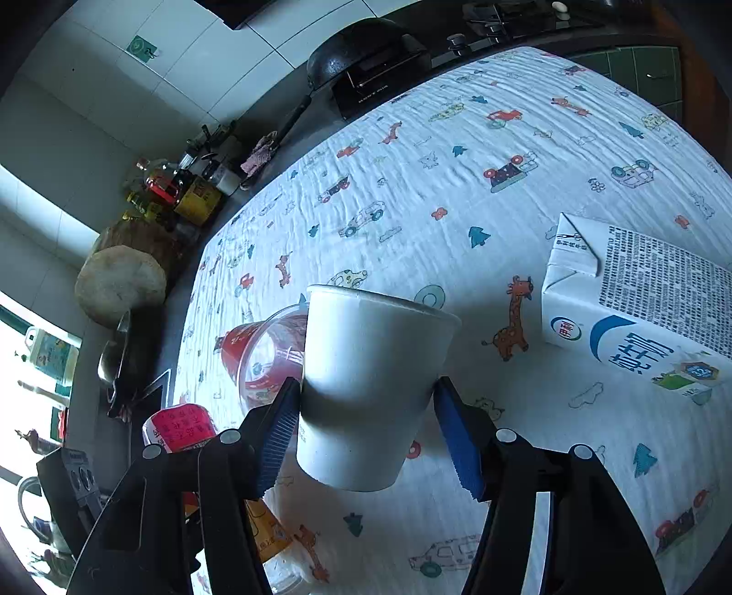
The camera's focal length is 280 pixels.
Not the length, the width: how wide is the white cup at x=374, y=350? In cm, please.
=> approximately 5.3 cm
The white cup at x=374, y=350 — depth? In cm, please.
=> approximately 9.9 cm
